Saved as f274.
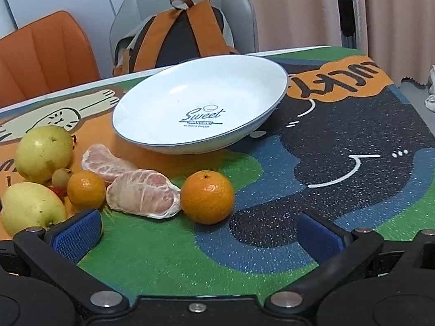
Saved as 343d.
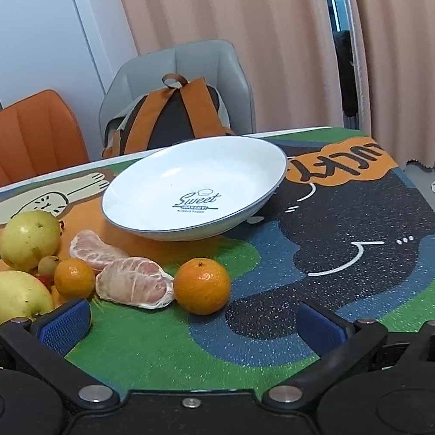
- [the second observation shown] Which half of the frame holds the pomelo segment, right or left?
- Left
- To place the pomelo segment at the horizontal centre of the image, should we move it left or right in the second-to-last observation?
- Right
